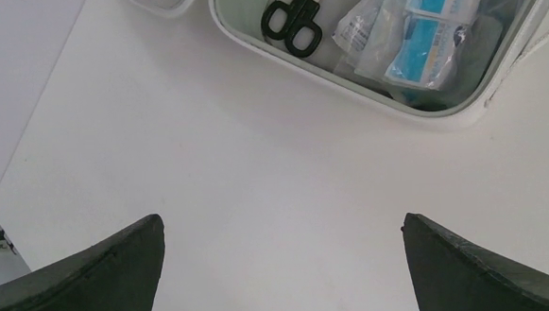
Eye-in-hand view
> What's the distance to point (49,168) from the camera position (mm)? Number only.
553
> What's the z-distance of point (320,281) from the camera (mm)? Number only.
364
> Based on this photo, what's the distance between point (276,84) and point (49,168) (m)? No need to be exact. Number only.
0.35
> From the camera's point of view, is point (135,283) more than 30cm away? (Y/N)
N
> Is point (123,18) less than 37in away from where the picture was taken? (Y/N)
Y
